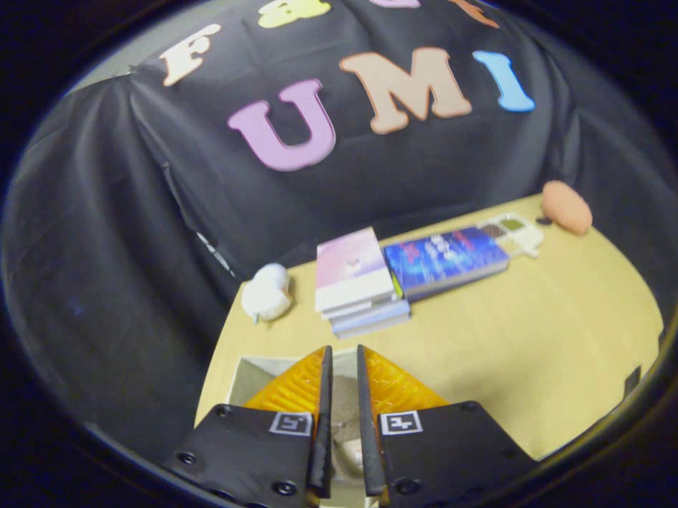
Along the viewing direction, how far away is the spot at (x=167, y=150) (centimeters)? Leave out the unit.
56.8

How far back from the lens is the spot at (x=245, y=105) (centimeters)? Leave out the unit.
52.1

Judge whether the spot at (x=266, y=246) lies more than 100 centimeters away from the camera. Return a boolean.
False

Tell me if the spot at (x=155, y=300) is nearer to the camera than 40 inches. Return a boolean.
True

